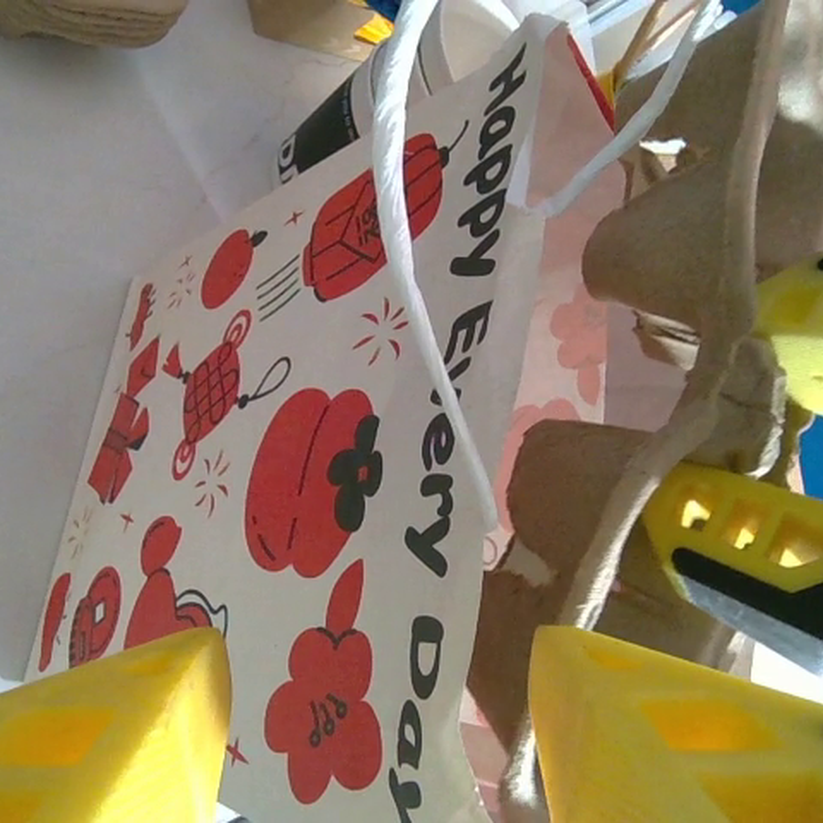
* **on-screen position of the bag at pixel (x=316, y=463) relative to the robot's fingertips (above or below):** above
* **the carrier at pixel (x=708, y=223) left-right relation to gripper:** right
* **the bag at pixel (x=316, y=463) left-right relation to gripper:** left
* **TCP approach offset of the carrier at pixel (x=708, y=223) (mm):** 73
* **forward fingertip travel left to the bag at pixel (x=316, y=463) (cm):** 8
